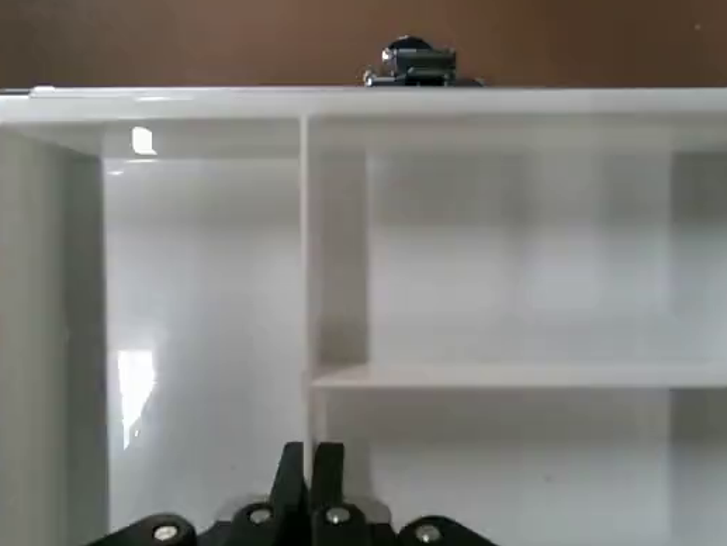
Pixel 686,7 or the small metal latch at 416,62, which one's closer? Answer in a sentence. The small metal latch at 416,62 sits closer.
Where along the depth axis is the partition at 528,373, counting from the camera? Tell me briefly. 16.7 cm.
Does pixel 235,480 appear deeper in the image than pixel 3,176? Yes.
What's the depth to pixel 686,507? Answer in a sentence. Pixel 686,507 sits about 17.1 cm away.
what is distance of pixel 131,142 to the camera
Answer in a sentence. That's 15.7 cm.
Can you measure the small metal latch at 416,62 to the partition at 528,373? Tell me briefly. Estimated: 9.9 cm.
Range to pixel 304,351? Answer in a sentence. Its depth is about 16.2 cm.
